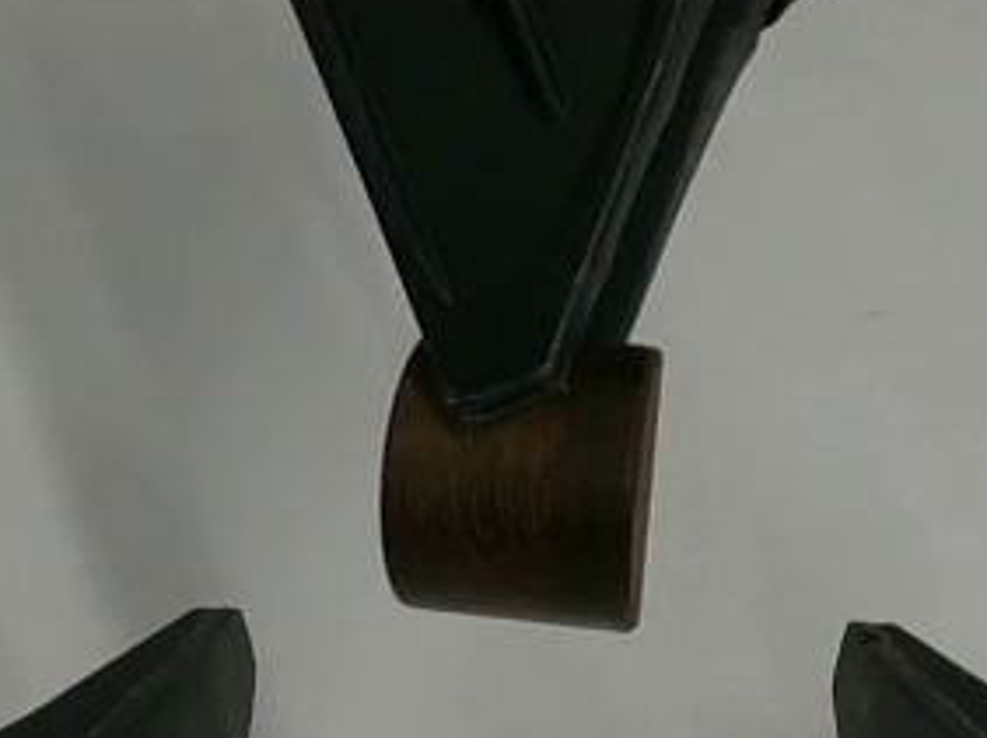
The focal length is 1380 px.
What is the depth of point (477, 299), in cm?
15.5
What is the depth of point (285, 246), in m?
0.501
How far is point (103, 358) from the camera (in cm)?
46.2
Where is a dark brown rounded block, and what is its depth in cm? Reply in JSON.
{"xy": [512, 519], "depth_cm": 15.6}
